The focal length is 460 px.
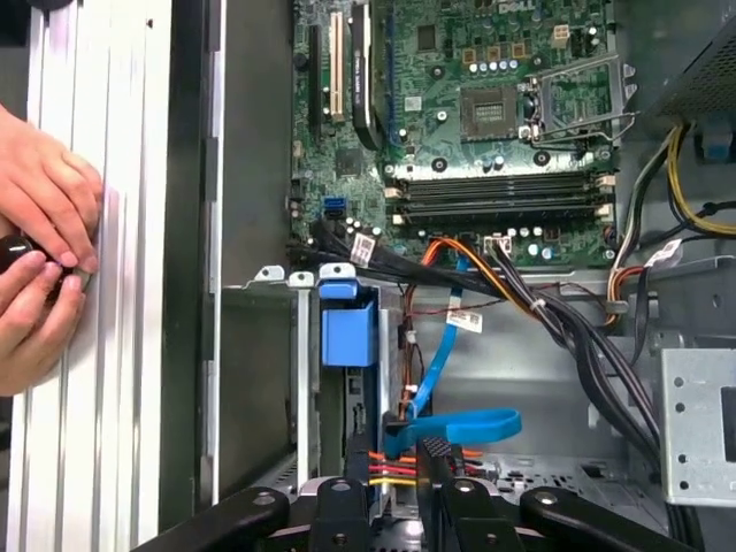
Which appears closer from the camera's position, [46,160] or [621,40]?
[621,40]

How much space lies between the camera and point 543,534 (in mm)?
106

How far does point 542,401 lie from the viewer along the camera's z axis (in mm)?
343

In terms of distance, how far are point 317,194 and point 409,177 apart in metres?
0.075

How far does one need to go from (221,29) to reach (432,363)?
225 millimetres

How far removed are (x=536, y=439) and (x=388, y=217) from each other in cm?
20.3

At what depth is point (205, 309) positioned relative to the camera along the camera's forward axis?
0.216 m

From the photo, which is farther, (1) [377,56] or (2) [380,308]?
(1) [377,56]

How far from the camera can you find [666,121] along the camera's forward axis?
0.992 ft

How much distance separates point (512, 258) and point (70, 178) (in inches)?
15.34

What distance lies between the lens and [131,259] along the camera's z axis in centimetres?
42.4

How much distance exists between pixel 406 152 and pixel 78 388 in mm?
370

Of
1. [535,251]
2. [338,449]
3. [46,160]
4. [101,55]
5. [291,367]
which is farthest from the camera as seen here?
[101,55]

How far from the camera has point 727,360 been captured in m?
0.178

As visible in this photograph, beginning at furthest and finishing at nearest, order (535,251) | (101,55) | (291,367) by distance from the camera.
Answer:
1. (101,55)
2. (291,367)
3. (535,251)

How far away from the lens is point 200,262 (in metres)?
0.216

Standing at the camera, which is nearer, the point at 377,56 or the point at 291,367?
the point at 377,56

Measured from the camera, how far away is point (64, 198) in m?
0.405

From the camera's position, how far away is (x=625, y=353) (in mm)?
261

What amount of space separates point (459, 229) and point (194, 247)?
0.648ft

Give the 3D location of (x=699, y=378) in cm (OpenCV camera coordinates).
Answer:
(13.3, 3.8, 17.9)

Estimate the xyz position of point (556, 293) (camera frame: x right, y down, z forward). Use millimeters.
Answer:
(140, 8, 336)

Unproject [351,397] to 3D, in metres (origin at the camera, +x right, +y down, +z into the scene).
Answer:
(-0.007, 0.054, 0.217)
